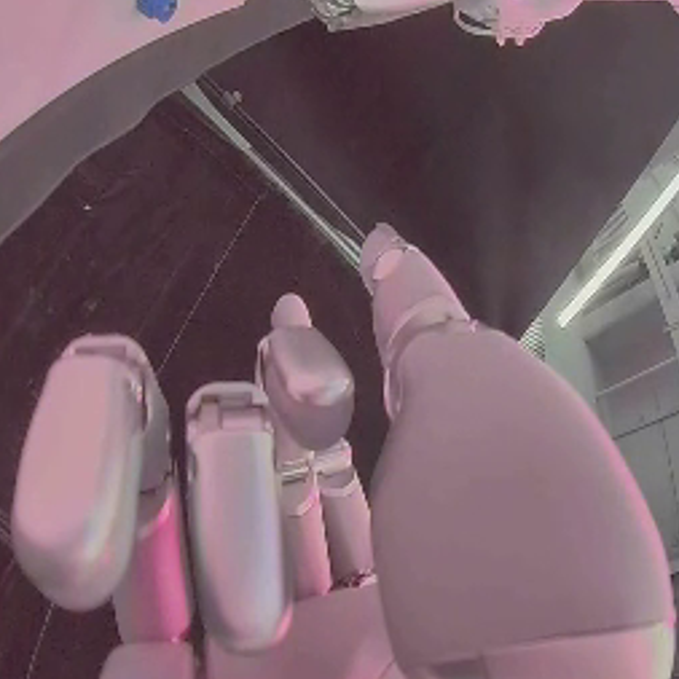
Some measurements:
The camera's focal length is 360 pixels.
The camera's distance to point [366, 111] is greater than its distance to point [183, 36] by 615mm.
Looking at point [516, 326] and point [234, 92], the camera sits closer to point [234, 92].
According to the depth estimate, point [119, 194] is 654mm from the camera.
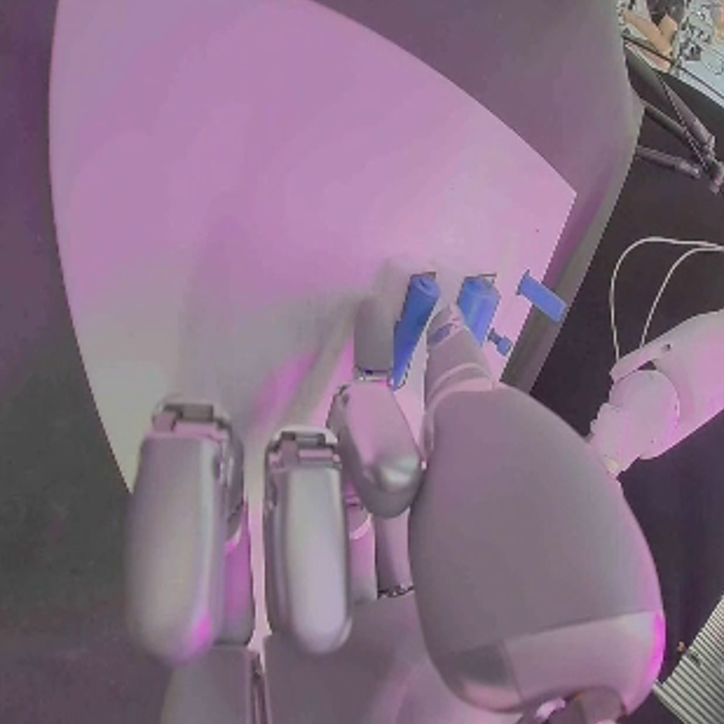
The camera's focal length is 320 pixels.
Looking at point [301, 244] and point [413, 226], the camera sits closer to point [301, 244].
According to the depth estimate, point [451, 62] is 102mm from the camera.
